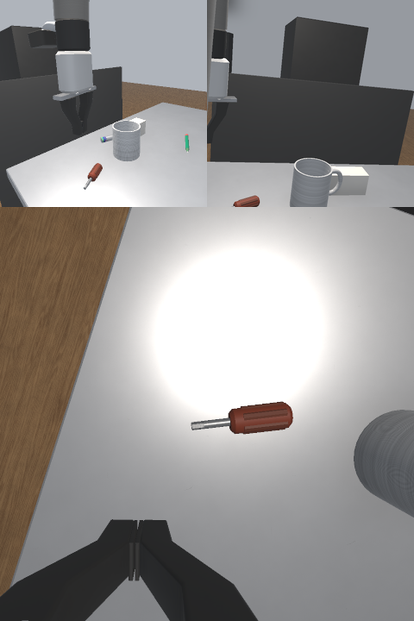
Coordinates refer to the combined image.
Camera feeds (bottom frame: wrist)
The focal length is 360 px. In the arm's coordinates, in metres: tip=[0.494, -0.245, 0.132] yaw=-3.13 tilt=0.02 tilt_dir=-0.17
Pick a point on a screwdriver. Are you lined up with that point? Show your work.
Screwdriver: at (252, 418)
Going straight down, the gripper lands at: (156, 452)
Offset right in the image ≈ 0.076 m
Offset up in the image ≈ 0.033 m
Image right, in the arm's axes = (cos(yaw), sin(yaw)) = (cos(-3.13), sin(-3.13)) = (-1.000, -0.012)
Image up, in the arm's axes = (-sin(yaw), cos(yaw)) = (0.012, -1.000)
Move = offset right × image right + offset up × image up = 0.076 × (-1.000, -0.012) + 0.033 × (0.012, -1.000) = (-0.076, -0.034) m
New position = tip + move = (0.494, -0.245) + (-0.076, -0.034) = (0.418, -0.279) m
Length of the move = √((-0.076)² + (-0.034)²) = 0.083 m
Lined up (within 0.02 m)? 0.083 ≥ 0.02, so no
